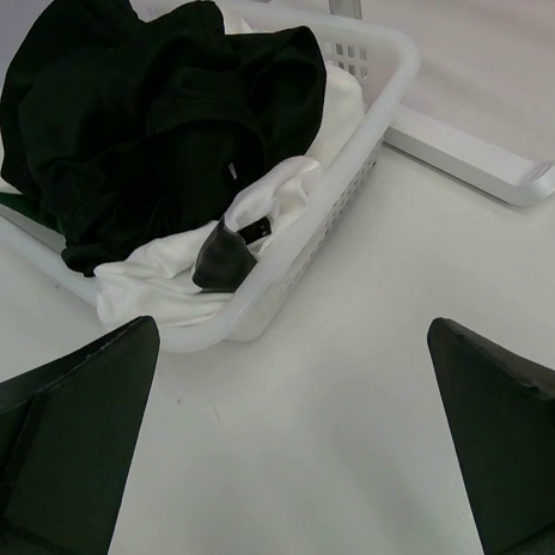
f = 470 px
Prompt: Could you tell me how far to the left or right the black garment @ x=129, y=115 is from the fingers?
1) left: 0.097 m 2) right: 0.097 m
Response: 1) left: 0.097 m

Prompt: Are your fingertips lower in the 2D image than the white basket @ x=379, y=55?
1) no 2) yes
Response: 2) yes

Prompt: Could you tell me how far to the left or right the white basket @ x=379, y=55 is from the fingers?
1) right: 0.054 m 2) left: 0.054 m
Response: 1) right: 0.054 m

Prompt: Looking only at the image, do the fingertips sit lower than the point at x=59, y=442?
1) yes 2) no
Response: 2) no

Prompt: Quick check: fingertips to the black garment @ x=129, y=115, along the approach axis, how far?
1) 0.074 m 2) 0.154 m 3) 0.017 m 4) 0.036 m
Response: 2) 0.154 m

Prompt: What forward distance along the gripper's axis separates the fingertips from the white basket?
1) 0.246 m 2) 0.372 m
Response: 1) 0.246 m

